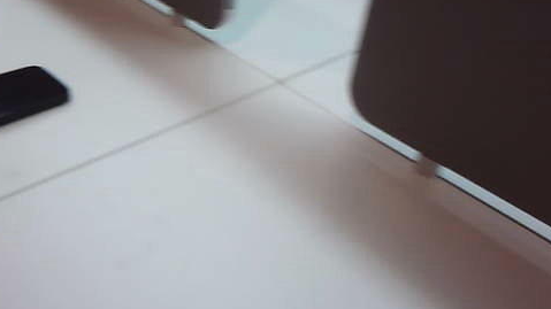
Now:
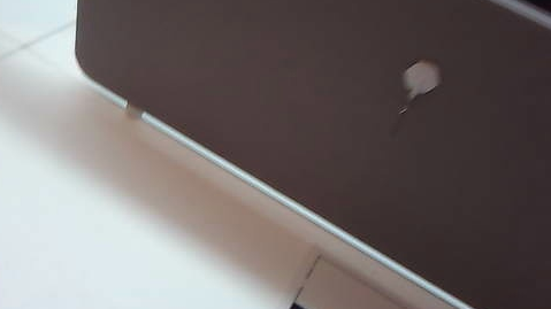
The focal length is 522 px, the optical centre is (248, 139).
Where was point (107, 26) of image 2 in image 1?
[408, 36]
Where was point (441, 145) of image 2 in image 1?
out of view
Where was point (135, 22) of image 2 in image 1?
[459, 22]
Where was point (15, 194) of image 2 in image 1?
[269, 276]
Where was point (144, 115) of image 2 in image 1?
[442, 171]
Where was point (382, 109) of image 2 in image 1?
out of view
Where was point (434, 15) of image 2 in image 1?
out of view
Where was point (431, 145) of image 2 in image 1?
out of view
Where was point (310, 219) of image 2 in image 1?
out of view
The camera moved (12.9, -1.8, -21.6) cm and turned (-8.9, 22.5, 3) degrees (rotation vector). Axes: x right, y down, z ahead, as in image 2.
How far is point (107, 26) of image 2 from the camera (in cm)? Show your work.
In image 1: (408, 36)
Lens distortion: small
Corrected for the turn = (408, 36) rotated by (8.9, -22.5, -3) degrees = (192, -50)
Parallax in x = 192 - 107 = 85 px
Pixels from centre = 192 - 248 = -56 px
Depth = (focal length * move right - pixels from centre * move ahead) / parallax = (522 * 12.9 - (-56) * (-21.6)) / 85 = (6733.8 - 1209.6) / 85 = 5524.2 / 85 = 65.0 cm
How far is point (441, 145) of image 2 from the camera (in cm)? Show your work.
In image 1: out of view, so can't triangulate
Depth by eye ≈ 52.9 cm
